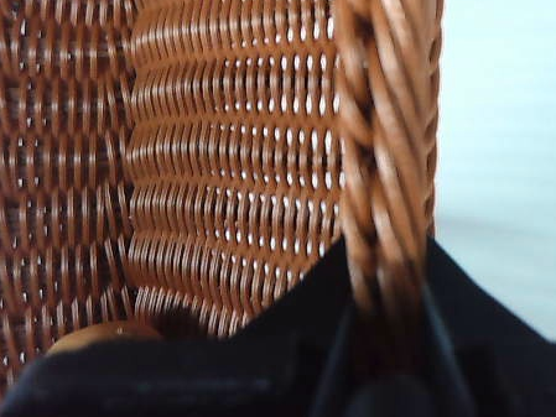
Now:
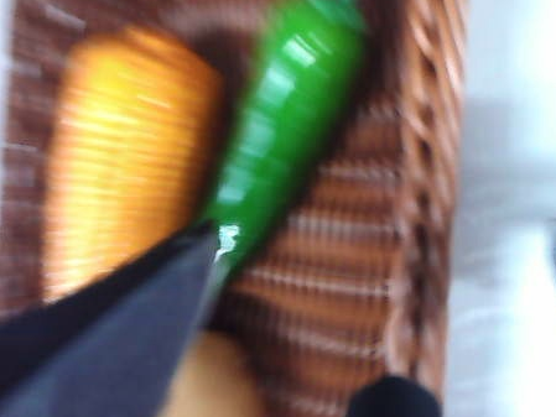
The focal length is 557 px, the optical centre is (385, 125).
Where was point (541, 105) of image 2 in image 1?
out of view
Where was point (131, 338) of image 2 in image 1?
on the gripper
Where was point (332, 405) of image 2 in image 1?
on the gripper
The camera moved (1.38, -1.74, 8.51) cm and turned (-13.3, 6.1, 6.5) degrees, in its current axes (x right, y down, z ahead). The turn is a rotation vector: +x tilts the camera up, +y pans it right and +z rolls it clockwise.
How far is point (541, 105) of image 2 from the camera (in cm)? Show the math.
Same point in image 1: out of view, so can't triangulate
Depth ≈ 19.4 cm
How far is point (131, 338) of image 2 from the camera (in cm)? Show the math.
Same point in image 1: it moves with the camera, so can't triangulate
Depth ≈ 7.5 cm
